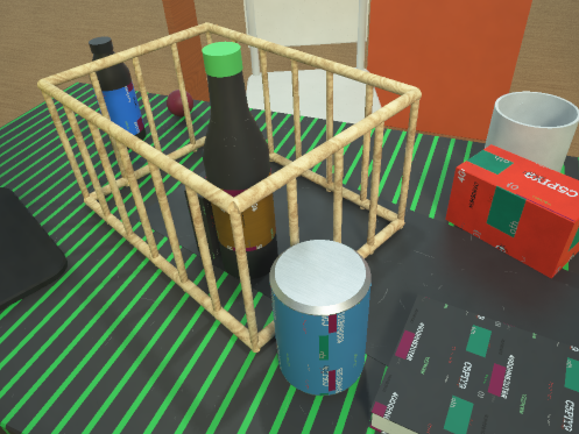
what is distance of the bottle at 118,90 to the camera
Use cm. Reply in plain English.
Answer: Approximately 66.0 centimetres.
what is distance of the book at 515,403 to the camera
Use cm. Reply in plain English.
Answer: Approximately 35.9 centimetres.
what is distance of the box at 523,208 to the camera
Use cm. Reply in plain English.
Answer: Approximately 46.5 centimetres.
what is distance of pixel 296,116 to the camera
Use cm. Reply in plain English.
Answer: Approximately 57.7 centimetres.
